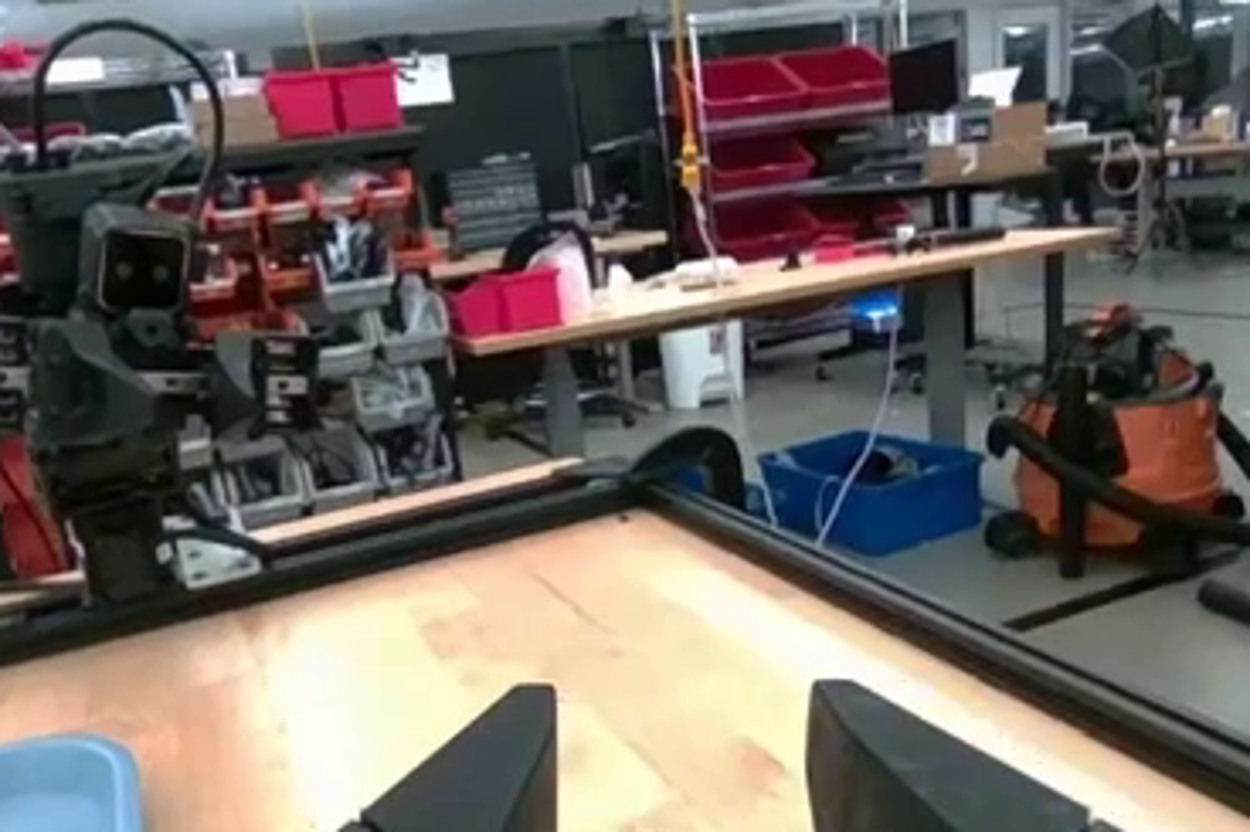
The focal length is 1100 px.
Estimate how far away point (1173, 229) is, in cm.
505.8
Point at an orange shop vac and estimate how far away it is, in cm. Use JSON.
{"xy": [1122, 426], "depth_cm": 239.2}
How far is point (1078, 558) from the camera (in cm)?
251.1
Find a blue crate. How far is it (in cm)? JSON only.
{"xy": [895, 514], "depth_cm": 287.9}
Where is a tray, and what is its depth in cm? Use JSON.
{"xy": [42, 813], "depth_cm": 50.2}
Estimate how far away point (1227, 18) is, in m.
4.819
